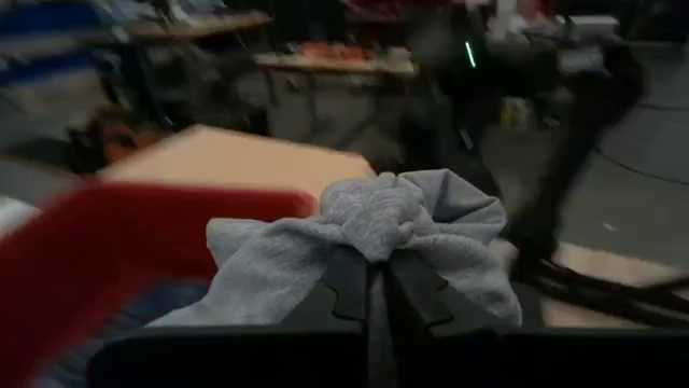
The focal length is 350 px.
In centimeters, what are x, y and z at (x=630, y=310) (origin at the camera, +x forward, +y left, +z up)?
(62.4, -51.2, -20.5)

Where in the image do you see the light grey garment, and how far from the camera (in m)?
(370, 243), 0.095 m

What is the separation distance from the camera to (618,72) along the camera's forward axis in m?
0.481

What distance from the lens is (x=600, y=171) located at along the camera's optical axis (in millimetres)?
2805

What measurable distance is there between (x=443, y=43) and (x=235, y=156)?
927 millimetres

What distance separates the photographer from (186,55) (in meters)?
3.205

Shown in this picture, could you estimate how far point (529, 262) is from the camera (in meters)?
0.660

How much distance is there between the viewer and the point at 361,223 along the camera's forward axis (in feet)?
0.334

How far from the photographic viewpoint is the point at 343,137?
3252mm

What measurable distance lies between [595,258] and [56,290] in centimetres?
101.8

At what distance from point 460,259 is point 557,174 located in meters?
0.580

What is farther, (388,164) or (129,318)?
(129,318)

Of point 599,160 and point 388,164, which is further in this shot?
point 599,160

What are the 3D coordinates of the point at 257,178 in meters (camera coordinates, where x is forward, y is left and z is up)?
(1.026, 0.264, 0.056)

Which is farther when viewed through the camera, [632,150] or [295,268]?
[632,150]

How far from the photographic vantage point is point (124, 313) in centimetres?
59.0

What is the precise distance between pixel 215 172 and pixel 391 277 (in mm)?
1074

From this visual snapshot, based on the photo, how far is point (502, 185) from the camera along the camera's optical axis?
9.092 ft
